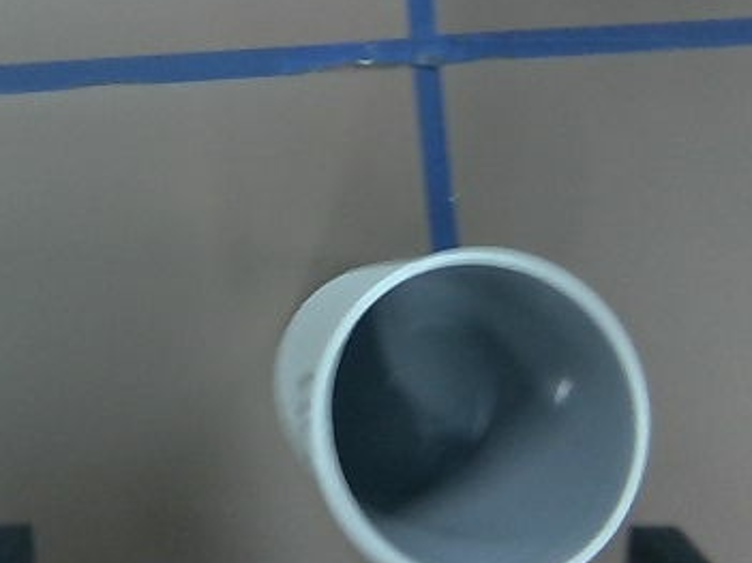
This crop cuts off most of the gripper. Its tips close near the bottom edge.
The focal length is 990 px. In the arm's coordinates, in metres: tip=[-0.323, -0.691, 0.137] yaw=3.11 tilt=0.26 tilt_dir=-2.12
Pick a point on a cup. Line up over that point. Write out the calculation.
Cup: pixel (461, 394)
Going straight down, the gripper lands at: (223, 431)
Gap right in the picture ≈ 0.080 m
Gap up in the picture ≈ 0.010 m
Picture right, in the arm's axes = (cos(yaw), sin(yaw)) = (cos(3.11), sin(3.11)) = (-1.000, 0.032)
Picture up, in the arm's axes = (-sin(yaw), cos(yaw)) = (-0.032, -1.000)
Move = gap right × picture right + gap up × picture up = 0.080 × (-1.000, 0.032) + 0.010 × (-0.032, -1.000) = (-0.080, -0.007) m
Target = tip + move = (-0.323, -0.691) + (-0.080, -0.007) = (-0.403, -0.698) m
Length of the move = √((-0.080)² + (-0.007)²) = 0.080 m
Lined up before moving (within 0.02 m)? 0.080 ≥ 0.02, so no
